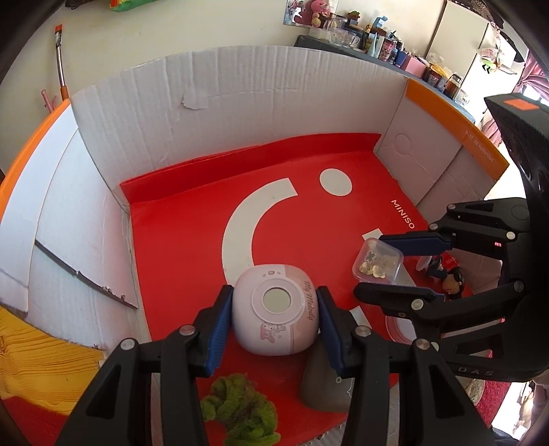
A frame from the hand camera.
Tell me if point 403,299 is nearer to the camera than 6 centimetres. no
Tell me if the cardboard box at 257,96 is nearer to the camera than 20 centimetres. yes
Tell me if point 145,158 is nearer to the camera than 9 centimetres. no
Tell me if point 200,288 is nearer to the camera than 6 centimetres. no
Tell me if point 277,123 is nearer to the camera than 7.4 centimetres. no
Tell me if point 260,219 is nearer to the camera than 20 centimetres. yes
